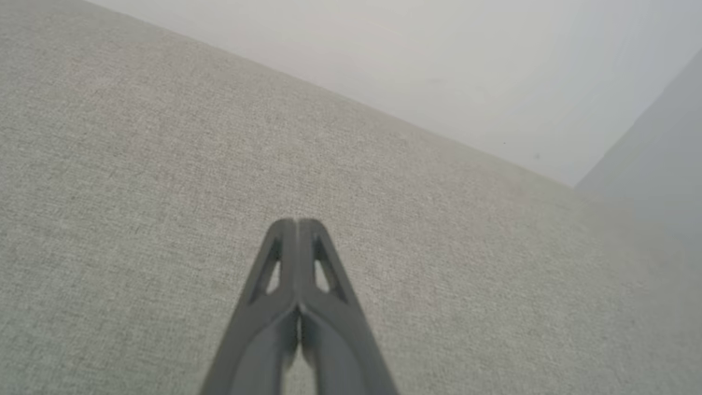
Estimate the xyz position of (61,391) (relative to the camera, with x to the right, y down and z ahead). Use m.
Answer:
(-0.108, 0.073, 0.167)

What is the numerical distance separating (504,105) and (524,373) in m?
0.533

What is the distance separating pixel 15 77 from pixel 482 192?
37.2 cm

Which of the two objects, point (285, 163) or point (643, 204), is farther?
point (643, 204)

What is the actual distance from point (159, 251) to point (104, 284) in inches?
1.22

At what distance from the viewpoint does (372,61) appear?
665mm

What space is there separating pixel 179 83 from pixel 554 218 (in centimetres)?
35.1

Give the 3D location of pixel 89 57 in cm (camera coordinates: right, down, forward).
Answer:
(-20.3, -10.9, 32.8)

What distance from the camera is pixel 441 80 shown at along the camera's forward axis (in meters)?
0.693

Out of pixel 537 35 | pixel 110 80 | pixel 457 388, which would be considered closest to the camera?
pixel 457 388

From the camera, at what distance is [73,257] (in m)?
0.201

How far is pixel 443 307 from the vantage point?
0.923ft

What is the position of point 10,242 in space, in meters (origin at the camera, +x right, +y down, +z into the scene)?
(-0.153, 0.021, 0.193)

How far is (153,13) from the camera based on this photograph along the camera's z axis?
1.951 ft

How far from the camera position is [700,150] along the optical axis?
759 mm

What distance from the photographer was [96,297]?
19.4 cm

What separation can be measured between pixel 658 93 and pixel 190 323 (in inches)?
30.87

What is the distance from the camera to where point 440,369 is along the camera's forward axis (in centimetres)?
25.0

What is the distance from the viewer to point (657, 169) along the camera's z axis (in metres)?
0.789

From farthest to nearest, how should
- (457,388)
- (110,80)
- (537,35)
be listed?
(537,35) → (110,80) → (457,388)

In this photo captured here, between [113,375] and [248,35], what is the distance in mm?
543

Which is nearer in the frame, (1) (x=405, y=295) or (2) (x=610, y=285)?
(1) (x=405, y=295)
